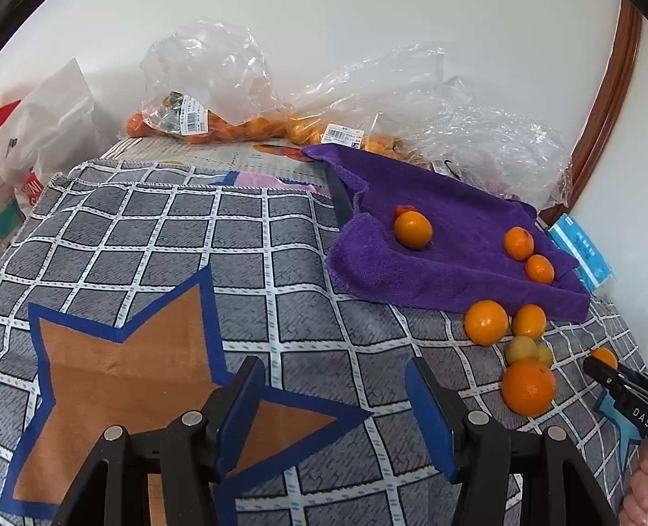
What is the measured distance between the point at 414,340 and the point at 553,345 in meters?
0.175

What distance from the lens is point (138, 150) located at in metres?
0.281

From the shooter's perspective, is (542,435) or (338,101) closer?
(542,435)

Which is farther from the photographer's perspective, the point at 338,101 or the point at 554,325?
the point at 338,101

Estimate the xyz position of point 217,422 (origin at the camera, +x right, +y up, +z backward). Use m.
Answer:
(-0.031, -0.044, -0.068)

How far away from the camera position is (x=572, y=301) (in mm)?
227

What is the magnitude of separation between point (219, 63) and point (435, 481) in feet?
1.200

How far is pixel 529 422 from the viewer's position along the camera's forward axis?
132 mm

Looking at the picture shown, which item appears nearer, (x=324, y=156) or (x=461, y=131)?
(x=324, y=156)

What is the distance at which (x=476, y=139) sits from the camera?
0.375m

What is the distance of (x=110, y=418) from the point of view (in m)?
0.084

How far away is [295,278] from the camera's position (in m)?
0.176

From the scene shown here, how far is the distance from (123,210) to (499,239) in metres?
0.416

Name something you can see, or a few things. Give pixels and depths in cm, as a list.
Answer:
- cloth (155, 245): 17.3 cm

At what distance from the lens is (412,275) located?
0.565 feet

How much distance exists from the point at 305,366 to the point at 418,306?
93mm

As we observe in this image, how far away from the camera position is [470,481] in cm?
4.5

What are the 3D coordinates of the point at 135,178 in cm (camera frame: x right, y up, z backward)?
(-17.9, 8.5, -22.1)
